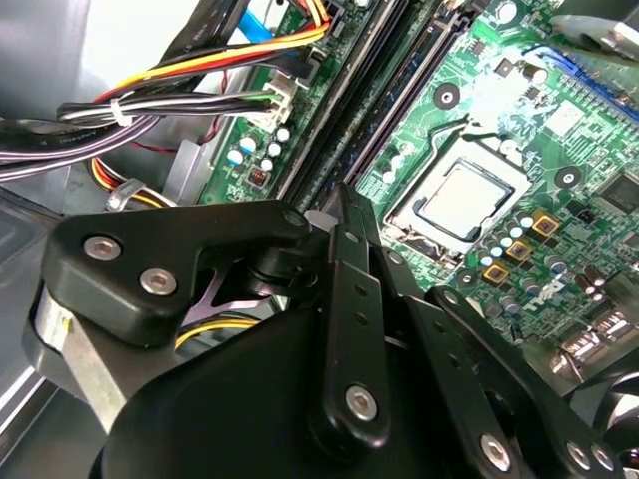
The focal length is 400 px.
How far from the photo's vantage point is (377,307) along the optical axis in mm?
93

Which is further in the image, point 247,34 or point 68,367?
point 247,34

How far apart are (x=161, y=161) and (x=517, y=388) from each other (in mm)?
205

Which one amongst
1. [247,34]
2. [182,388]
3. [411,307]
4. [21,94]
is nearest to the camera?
[182,388]

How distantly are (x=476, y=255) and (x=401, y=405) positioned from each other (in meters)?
0.163

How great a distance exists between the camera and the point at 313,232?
0.414 feet

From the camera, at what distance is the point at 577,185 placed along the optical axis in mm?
197

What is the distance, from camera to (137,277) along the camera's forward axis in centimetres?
7.3

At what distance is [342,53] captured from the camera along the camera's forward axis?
173mm

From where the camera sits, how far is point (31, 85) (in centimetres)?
21.2

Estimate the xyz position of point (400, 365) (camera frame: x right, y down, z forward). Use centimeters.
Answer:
(1.8, 2.8, 9.0)

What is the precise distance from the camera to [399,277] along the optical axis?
122 mm

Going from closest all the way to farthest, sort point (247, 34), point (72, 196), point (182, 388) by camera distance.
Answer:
point (182, 388), point (247, 34), point (72, 196)

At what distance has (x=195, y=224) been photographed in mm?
94

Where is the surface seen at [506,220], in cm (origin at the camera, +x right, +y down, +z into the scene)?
(9.9, -1.0, 20.9)

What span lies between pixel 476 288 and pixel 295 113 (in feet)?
0.478

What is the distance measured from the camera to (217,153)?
0.704 ft

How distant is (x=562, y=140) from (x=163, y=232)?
0.605 ft

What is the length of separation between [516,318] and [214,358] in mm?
227

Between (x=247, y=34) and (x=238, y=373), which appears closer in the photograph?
(x=238, y=373)

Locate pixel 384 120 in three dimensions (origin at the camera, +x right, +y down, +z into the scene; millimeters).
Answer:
(30, -55, 181)

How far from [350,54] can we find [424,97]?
39mm

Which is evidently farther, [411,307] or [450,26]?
[450,26]
